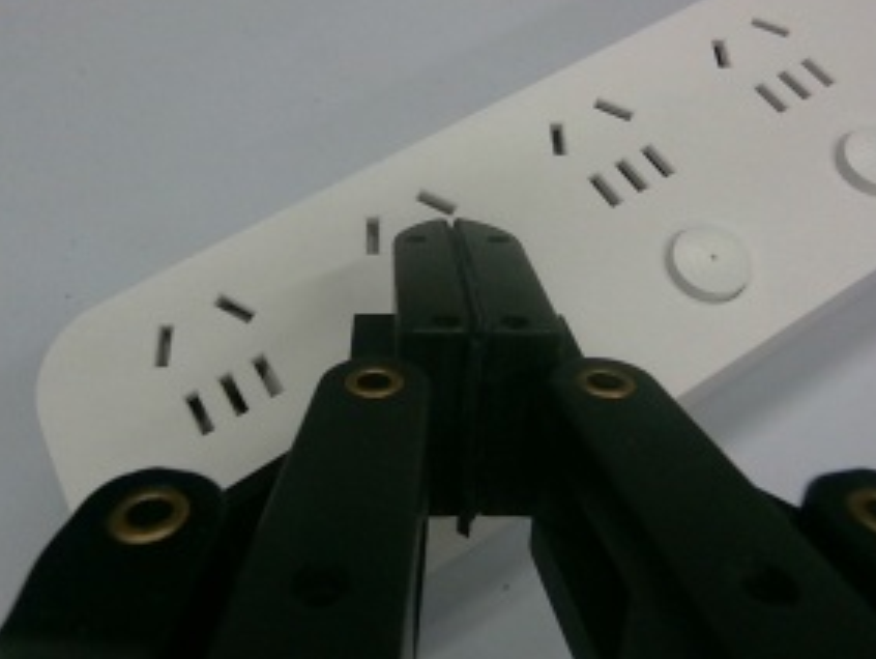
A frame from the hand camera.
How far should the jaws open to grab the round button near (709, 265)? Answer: ~0.6 inches.
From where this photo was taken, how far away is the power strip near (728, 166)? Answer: ~5.0 inches.
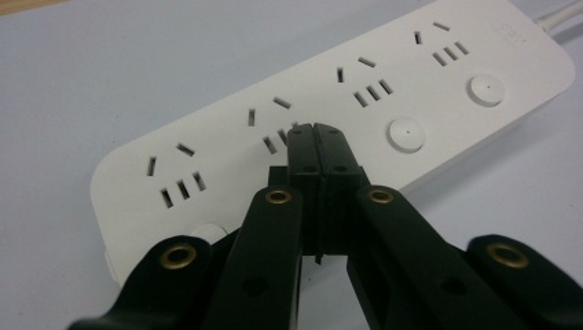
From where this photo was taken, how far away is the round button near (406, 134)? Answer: ~4.5 inches.
